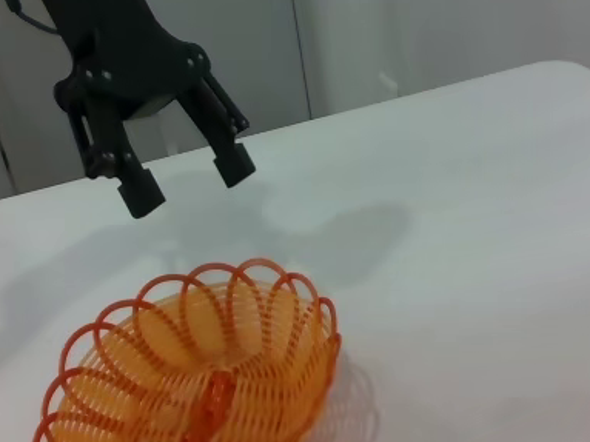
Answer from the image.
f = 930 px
How far back from the lens is pixel x=116, y=298?

0.603 m

If I'm looking through this camera, how far away is pixel x=364, y=375?

0.509 m

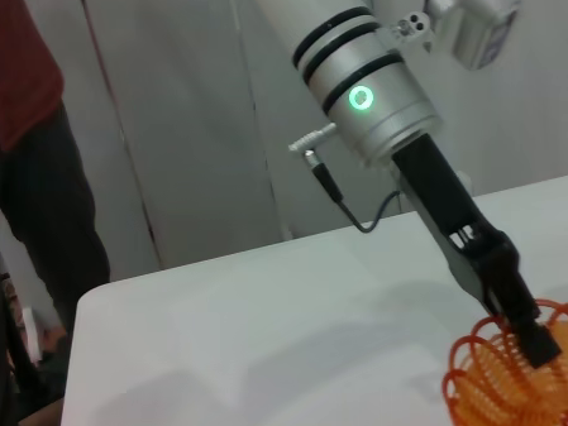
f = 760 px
How far back from the lens is pixel x=109, y=134?

2.107 m

If I'm looking through this camera, how far away is pixel x=114, y=199?

2.171 m

